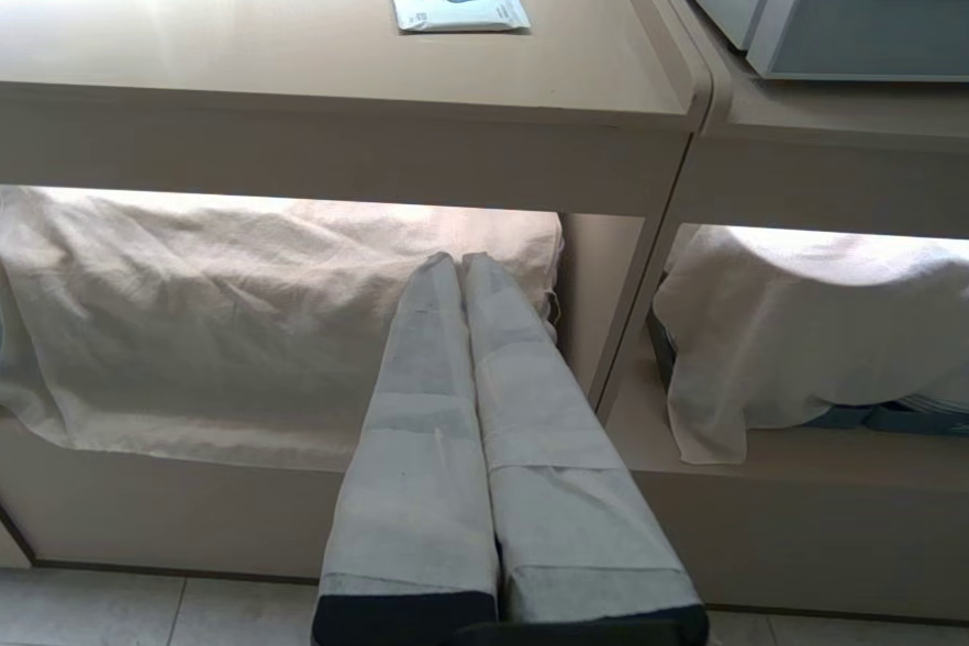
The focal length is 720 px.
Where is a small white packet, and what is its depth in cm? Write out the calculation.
Pixel: (448, 9)
Edges: (395, 12), (521, 8)
Size in the image = sqrt((521 - 395)^2 + (12 - 8)^2) = 126 px
True size: about 12.0 cm
Depth = focal length * true size / size in the image = 720 * 12.0 / 126 = 68.6 cm
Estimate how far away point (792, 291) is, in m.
0.826
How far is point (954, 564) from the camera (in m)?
1.026
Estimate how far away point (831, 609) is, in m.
1.152
